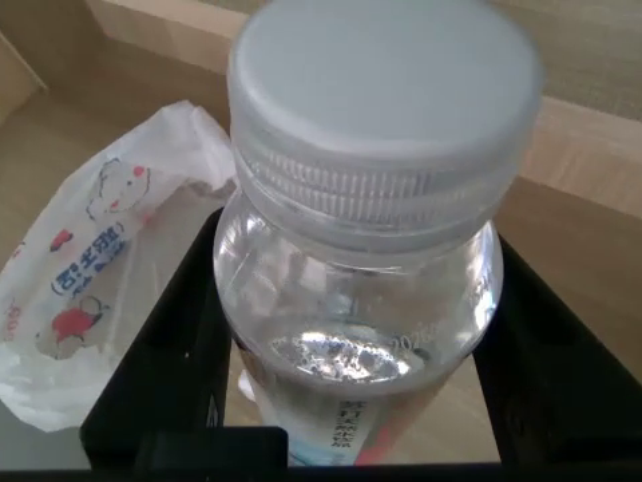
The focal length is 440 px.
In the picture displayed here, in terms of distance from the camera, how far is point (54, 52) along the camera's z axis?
0.636 meters

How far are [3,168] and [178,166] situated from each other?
1.082 feet

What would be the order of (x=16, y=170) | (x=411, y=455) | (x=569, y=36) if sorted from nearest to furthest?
(x=569, y=36) → (x=411, y=455) → (x=16, y=170)

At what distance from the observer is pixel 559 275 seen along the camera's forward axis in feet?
1.512

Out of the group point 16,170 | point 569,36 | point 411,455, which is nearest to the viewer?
point 569,36

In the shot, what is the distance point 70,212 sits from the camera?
45.0cm

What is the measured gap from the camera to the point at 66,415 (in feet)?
1.072

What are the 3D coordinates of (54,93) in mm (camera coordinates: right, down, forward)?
(-419, -233, 664)

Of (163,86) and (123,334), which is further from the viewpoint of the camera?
(163,86)

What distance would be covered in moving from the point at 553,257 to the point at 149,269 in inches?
17.67

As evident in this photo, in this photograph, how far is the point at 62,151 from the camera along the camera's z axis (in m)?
0.612

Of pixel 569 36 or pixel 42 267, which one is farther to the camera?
pixel 42 267

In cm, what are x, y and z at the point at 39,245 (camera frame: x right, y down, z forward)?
(-28.1, 0.5, 42.2)

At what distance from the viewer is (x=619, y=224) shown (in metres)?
0.465

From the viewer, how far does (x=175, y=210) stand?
52.2cm

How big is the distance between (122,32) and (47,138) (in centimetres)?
19.8

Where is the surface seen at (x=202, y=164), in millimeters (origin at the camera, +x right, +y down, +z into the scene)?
(-137, -90, 500)

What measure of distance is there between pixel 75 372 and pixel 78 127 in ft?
1.413

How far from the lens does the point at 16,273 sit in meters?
0.399

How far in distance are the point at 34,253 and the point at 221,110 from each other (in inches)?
12.01

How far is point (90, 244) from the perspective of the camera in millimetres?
470

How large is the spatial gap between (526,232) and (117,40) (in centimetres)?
66.6

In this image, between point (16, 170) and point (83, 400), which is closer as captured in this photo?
point (83, 400)
